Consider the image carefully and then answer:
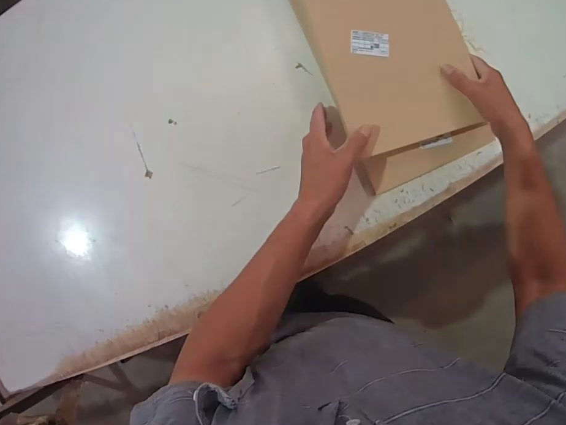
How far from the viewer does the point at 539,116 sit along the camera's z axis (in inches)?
22.90

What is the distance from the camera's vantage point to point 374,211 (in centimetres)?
59.0

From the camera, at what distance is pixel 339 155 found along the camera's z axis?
0.476 meters

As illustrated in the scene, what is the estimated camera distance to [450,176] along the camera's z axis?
0.592 metres

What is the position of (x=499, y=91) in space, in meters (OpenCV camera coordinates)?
(0.317, -0.169, 0.470)

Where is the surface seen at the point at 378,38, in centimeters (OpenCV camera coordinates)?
(14.5, -26.5, 52.4)

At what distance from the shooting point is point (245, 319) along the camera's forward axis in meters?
0.435

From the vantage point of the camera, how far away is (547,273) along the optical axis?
0.391m

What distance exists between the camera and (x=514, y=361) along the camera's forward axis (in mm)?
297

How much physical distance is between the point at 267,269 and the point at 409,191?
0.279m

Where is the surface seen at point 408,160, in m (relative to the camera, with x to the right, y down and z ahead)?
(0.197, -0.079, 0.572)

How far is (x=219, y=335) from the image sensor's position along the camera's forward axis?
430 millimetres

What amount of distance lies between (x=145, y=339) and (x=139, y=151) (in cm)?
31.4

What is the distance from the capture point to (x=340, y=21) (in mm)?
562
